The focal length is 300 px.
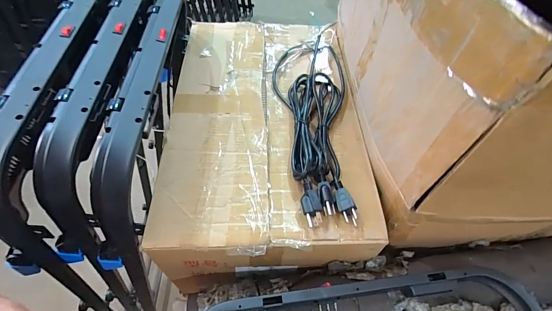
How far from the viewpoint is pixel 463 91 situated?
307 mm

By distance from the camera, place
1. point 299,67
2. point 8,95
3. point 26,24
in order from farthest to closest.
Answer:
point 26,24 > point 299,67 > point 8,95

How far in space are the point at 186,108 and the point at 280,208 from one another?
0.858ft

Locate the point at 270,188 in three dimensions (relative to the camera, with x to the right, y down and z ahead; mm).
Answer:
(-8, 52, 468)

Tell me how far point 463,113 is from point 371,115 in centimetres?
19.1

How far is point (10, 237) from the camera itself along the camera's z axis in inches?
15.81

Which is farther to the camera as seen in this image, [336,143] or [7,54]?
[7,54]

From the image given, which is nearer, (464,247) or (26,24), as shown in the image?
(464,247)

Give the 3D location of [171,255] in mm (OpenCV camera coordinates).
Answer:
(-145, 138, 419)

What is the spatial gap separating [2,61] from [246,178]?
80.39 inches

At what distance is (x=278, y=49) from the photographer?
26.72 inches

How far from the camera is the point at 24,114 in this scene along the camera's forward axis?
0.372 metres

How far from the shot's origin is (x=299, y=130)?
1.683ft

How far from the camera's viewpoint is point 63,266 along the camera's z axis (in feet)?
1.660

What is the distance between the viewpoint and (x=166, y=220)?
1.386ft

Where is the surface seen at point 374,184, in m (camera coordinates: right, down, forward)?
(0.154, 0.045, 0.474)

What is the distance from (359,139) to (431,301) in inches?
10.43

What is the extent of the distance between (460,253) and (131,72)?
1.959 ft

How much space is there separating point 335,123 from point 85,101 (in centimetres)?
39.2

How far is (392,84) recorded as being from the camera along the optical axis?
0.436 m

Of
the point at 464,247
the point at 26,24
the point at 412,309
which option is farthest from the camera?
the point at 26,24

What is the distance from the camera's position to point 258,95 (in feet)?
1.942

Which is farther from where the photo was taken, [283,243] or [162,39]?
[162,39]
